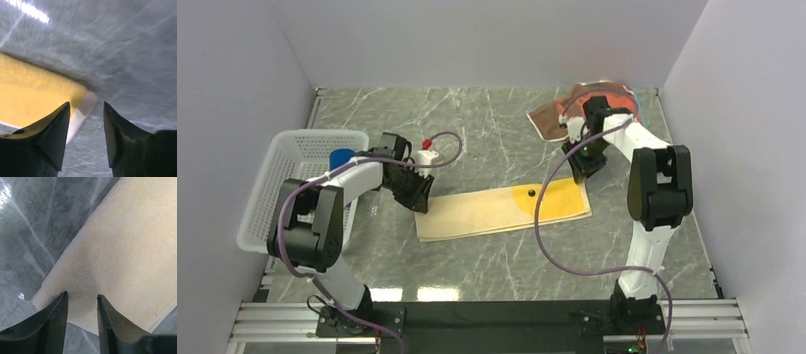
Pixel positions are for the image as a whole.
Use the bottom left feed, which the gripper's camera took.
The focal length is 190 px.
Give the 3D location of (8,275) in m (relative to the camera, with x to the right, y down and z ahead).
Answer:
(-0.060, 0.008, 0.139)

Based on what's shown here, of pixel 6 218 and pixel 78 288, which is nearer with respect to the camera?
pixel 6 218

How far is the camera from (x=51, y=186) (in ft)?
0.41

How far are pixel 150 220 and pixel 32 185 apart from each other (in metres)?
0.09

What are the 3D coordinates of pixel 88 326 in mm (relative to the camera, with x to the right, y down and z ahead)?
(0, 56, 168)

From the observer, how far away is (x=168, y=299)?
0.18m

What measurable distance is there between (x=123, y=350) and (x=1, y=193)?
11.9 centimetres

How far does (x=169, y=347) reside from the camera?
31mm

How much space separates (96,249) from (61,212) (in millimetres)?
38

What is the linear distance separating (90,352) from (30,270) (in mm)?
108

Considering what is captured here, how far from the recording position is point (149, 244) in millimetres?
152

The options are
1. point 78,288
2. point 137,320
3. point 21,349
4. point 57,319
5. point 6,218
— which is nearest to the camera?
point 21,349

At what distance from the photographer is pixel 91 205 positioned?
0.14 meters

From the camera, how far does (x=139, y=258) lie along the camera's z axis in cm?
15.4

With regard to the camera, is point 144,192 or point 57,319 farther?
point 144,192

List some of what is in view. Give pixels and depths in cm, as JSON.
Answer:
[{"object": "flat yellow terry towel", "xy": [152, 246], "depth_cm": 15.3}]

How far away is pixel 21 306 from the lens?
15.1 centimetres

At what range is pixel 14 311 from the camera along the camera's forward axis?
0.15 meters
